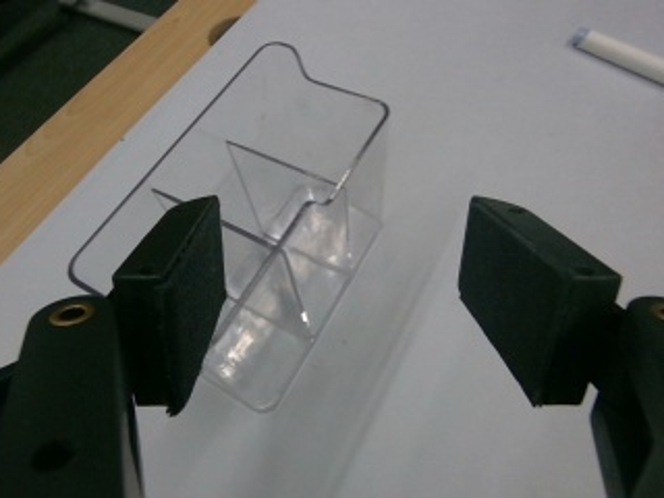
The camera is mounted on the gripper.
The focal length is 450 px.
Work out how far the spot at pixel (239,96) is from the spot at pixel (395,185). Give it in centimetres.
About 11.9 cm, straight-line.

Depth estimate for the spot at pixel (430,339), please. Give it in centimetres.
23.1 cm.

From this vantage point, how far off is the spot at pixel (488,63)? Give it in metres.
That's 0.324 m.

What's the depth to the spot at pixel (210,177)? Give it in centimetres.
Somewhere near 19.9 cm.

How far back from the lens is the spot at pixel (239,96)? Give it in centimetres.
19.6 cm, roughly.

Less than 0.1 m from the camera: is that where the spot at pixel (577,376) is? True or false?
true

